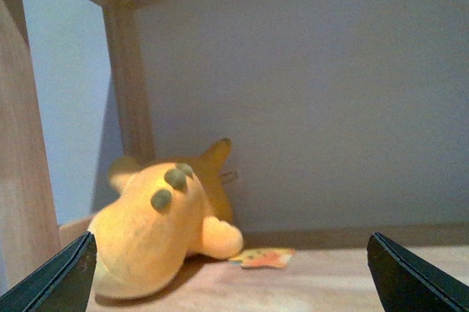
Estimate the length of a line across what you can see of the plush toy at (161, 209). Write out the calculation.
Actual span: about 12.0 cm
Edge pixels: (155, 162), (170, 281)
Span in the image = sqrt((170 - 155)^2 + (281 - 162)^2) = 120 px
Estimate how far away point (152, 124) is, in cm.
54.8
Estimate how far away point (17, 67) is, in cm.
30.0
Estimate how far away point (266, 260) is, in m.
0.360
